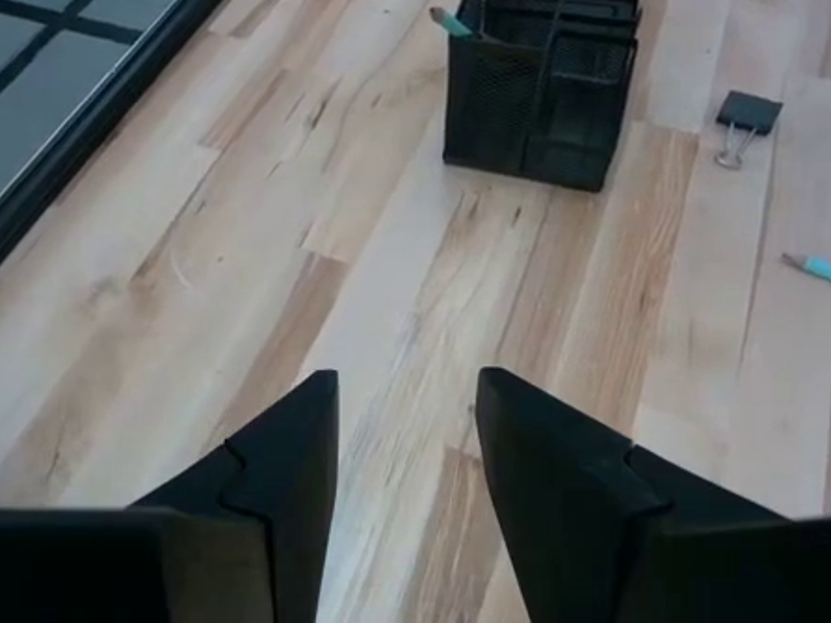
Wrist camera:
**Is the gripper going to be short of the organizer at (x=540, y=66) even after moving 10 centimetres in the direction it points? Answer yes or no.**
Yes.

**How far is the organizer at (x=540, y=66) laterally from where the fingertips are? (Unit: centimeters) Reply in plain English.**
Roughly 8.8 centimetres right.

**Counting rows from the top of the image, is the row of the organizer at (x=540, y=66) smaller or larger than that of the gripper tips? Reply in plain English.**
The row number is smaller for the organizer at (x=540, y=66).

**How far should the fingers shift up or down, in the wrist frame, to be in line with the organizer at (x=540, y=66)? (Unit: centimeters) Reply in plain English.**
Around 6.1 centimetres up, I think.

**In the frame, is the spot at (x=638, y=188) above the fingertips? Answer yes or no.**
Yes.

